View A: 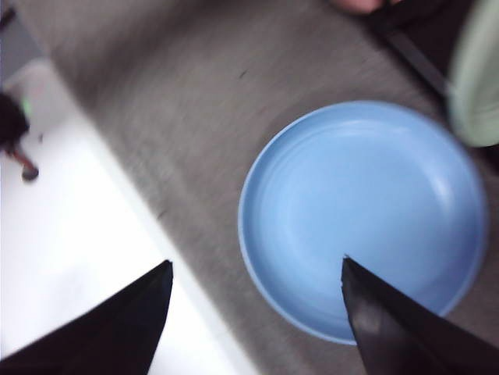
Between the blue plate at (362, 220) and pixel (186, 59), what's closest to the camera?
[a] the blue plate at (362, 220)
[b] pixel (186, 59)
[a]
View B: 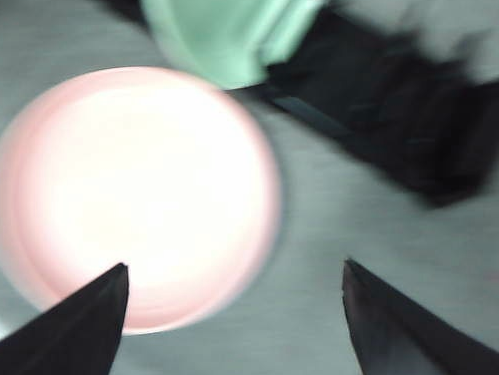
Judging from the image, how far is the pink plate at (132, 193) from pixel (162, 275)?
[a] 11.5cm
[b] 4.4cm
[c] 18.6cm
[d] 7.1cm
[d]
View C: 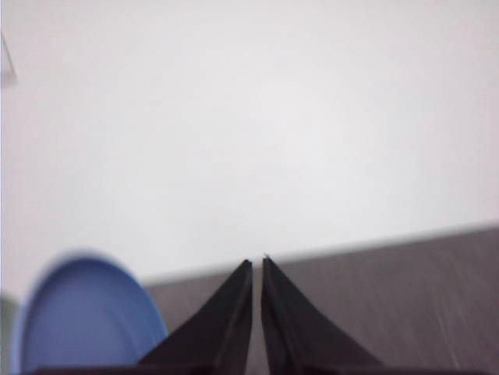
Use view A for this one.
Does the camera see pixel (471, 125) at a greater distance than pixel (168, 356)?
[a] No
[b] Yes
[a]
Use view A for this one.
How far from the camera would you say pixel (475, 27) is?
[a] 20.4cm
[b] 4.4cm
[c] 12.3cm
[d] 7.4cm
[a]
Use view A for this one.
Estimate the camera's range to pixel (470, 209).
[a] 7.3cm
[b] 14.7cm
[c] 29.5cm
[c]
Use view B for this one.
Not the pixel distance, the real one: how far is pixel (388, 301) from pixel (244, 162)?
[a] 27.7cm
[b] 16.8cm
[a]
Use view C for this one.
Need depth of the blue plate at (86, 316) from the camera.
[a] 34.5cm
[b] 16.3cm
[a]
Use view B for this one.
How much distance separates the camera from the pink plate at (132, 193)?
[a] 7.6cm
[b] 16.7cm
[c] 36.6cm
[c]
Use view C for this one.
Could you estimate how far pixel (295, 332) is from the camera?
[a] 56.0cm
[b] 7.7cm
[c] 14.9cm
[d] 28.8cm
[b]
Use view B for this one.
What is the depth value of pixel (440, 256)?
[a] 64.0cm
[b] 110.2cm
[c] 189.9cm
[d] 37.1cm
[d]
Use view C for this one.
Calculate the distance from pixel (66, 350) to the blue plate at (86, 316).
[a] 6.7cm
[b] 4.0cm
[b]
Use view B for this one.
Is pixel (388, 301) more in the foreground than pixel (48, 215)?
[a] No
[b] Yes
[b]
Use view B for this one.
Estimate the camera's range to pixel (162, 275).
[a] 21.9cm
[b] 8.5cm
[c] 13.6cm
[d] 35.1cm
[d]
